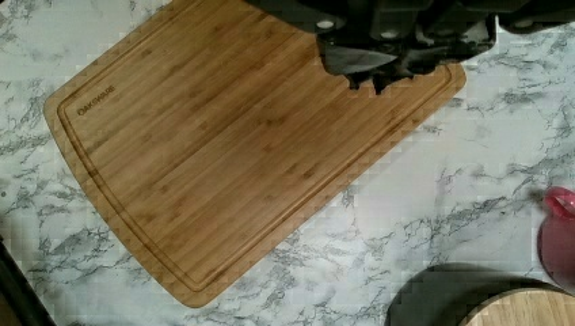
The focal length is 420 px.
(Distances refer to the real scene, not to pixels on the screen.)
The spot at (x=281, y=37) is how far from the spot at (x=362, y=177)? 7.3 inches
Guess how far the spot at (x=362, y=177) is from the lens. 18.5 inches
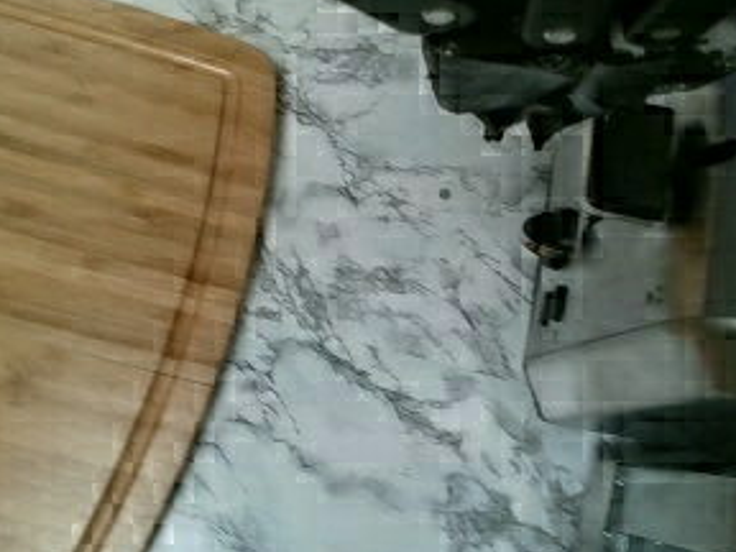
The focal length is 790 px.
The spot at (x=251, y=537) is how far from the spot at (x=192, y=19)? 10.1 inches
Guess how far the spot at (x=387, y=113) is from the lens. 16.1 inches
